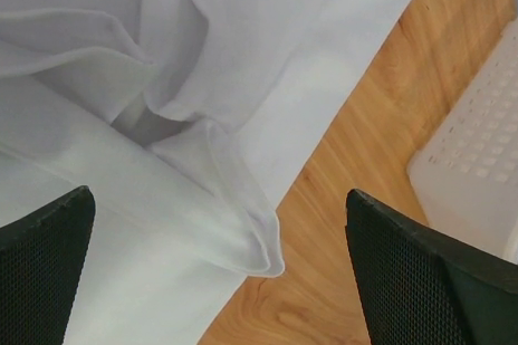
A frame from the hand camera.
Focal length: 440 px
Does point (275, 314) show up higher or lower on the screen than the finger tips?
Lower
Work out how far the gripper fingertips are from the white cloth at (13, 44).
Approx. 92 millimeters
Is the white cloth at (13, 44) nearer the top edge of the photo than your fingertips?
Yes
